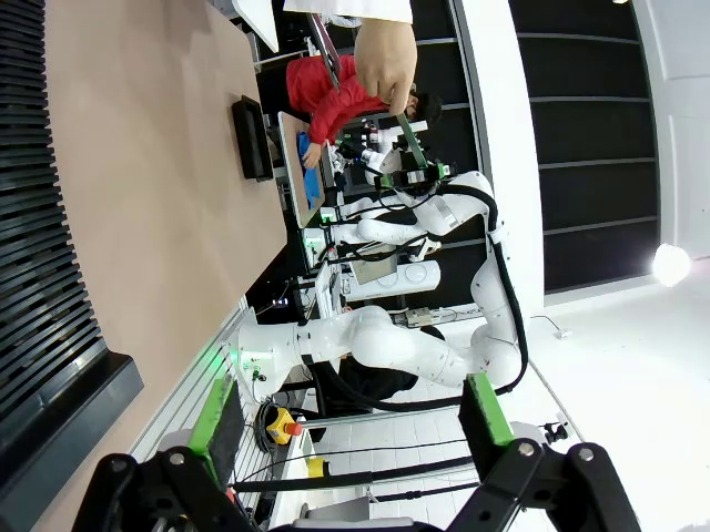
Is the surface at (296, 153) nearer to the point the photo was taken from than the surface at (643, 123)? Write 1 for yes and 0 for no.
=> 1
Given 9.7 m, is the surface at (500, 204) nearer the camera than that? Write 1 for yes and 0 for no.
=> 1
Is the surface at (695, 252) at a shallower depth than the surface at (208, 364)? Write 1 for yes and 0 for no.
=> 0
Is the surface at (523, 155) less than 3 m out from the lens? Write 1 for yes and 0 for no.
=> 0
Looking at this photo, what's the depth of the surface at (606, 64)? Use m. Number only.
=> 4.20
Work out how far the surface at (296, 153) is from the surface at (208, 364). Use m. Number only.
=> 1.55
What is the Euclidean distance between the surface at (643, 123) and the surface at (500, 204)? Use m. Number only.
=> 2.67
